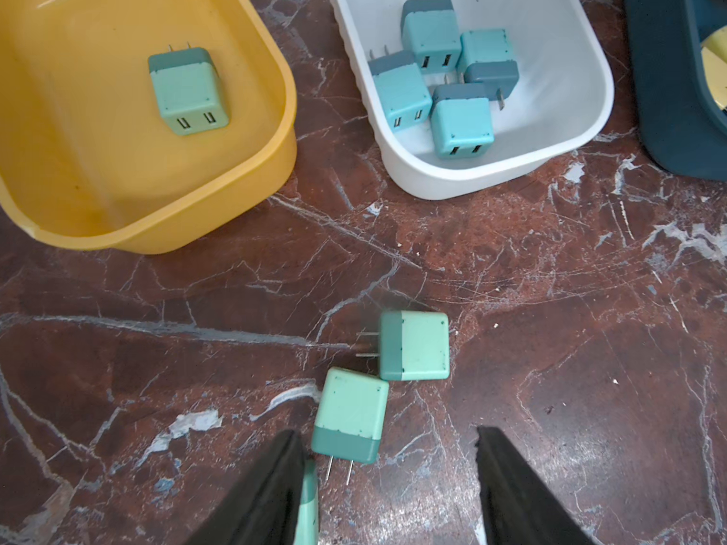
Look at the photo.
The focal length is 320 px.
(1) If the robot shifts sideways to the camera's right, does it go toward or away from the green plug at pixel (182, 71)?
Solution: away from
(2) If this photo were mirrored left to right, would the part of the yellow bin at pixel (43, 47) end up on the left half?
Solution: no
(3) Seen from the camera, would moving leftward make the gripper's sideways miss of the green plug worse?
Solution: no
